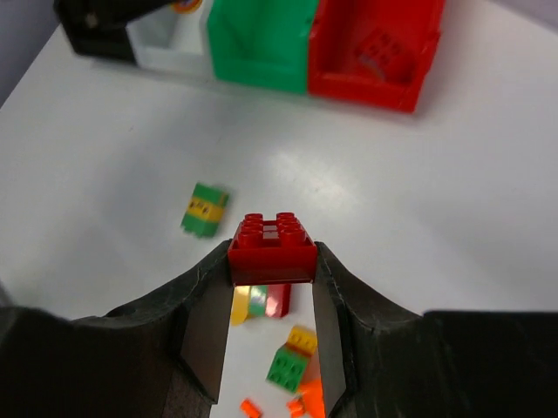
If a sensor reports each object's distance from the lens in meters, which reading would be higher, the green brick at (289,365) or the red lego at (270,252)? the green brick
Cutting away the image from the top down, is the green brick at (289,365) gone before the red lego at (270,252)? no
